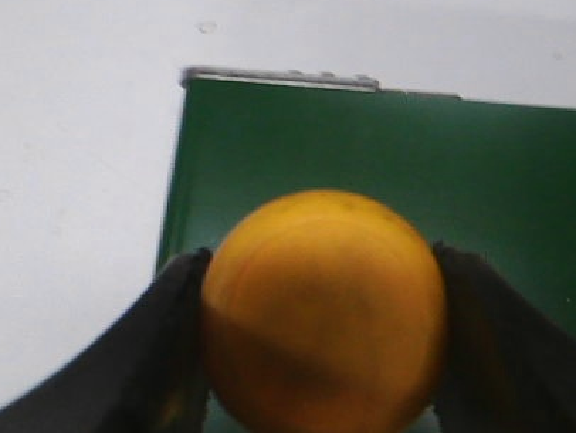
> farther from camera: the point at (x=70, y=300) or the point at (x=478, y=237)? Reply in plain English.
In this photo, of the point at (x=70, y=300) and the point at (x=478, y=237), the more distant one is the point at (x=70, y=300).
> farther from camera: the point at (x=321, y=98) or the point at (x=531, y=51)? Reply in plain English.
In this photo, of the point at (x=321, y=98) and the point at (x=531, y=51), the more distant one is the point at (x=531, y=51).
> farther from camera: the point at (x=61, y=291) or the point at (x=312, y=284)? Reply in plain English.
In this photo, of the point at (x=61, y=291) and the point at (x=312, y=284), the more distant one is the point at (x=61, y=291).
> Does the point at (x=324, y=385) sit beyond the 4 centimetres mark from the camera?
yes
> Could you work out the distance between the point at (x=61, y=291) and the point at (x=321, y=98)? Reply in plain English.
The distance of the point at (x=61, y=291) from the point at (x=321, y=98) is about 15.4 centimetres.
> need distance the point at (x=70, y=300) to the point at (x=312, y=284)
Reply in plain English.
The straight-line distance between the point at (x=70, y=300) and the point at (x=312, y=284) is 25.2 centimetres.
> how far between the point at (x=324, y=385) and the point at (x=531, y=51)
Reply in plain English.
The straight-line distance between the point at (x=324, y=385) and the point at (x=531, y=51) is 29.2 centimetres.
